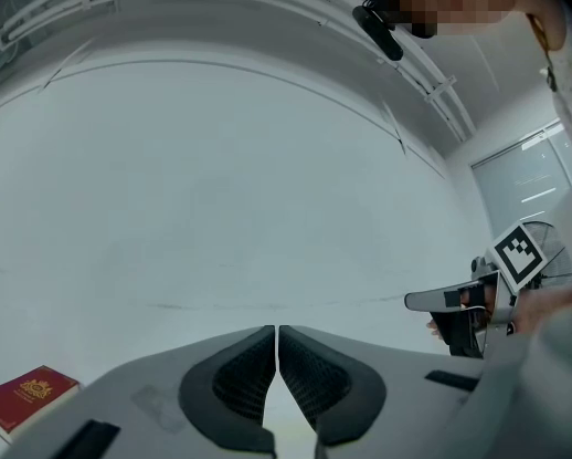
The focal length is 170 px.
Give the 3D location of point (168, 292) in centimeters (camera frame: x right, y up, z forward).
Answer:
(-27.8, -14.6, 32.2)

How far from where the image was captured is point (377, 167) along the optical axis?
0.82 metres

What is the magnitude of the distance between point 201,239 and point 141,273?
173 mm

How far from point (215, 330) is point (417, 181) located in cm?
144.0

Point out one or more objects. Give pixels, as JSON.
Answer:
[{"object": "red hardcover book", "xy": [23, 396]}]

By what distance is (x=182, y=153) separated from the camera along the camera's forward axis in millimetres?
434

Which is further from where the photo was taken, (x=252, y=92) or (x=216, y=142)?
(x=252, y=92)

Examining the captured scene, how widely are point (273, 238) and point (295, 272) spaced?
0.12 meters

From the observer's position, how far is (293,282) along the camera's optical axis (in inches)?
17.93

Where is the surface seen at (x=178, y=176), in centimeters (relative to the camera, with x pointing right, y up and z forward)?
(-30.1, 15.6, 41.0)

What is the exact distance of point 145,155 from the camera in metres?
0.38

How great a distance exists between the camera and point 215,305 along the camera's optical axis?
358 millimetres

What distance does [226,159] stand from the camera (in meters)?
0.48

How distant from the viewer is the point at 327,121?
2.523 ft

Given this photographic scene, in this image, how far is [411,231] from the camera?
2.602 ft

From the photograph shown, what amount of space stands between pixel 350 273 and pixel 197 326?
0.49 meters

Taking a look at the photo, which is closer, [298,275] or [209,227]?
[209,227]

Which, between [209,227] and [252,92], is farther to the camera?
[252,92]
